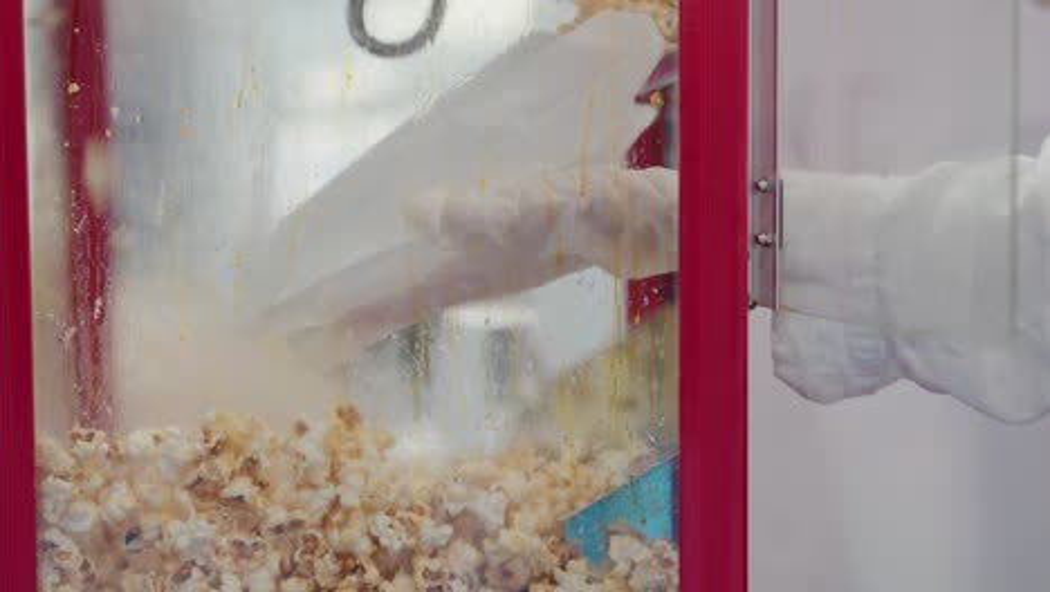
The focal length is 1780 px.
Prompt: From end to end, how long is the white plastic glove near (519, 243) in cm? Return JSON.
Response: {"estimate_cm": 27.0}

